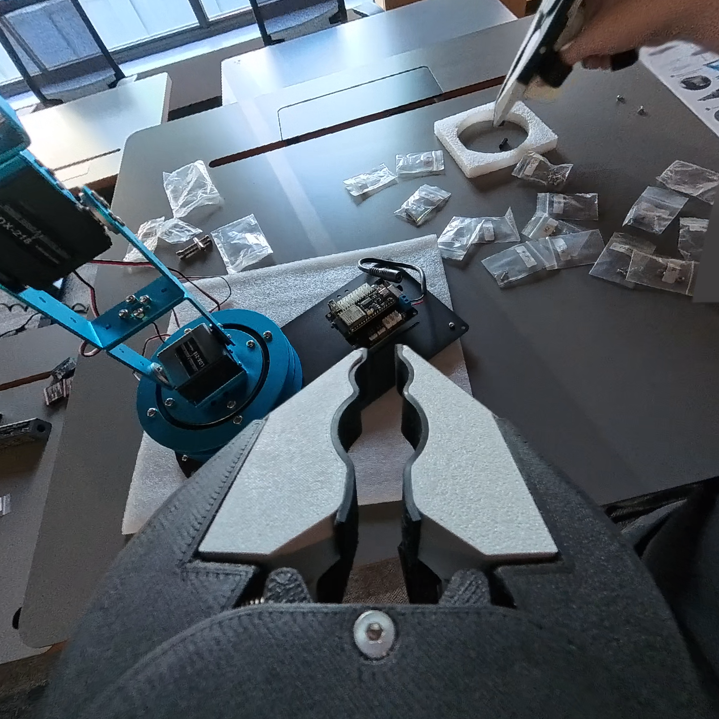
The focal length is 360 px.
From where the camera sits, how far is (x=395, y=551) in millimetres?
262

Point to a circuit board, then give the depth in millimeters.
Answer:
(370, 314), 328 millimeters

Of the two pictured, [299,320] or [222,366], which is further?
[299,320]

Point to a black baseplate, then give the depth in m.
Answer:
[435,325], 0.343 m

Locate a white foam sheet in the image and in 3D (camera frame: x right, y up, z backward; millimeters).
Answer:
(421, 255), at (69, 112, -401)

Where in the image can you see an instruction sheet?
(709, 79)

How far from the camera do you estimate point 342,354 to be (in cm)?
34.9

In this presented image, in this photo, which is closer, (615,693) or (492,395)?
(615,693)

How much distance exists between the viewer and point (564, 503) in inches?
2.68

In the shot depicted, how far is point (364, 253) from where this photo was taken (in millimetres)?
418

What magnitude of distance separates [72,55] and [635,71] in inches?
103.69

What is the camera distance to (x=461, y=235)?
0.408 m

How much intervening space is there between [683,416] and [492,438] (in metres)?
0.287

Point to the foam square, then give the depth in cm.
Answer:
(449, 133), 49.0 cm

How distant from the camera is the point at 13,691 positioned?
1214 mm

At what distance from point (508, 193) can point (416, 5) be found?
186.0cm

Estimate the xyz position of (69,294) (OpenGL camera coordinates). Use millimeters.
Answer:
(-1635, 354, -2198)

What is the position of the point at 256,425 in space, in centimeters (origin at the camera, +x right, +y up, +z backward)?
(-2.7, -1.8, -9.6)

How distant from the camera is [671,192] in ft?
1.225

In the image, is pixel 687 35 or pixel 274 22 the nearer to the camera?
pixel 687 35

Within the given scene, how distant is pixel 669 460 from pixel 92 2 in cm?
405.9

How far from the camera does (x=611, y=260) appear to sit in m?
0.350
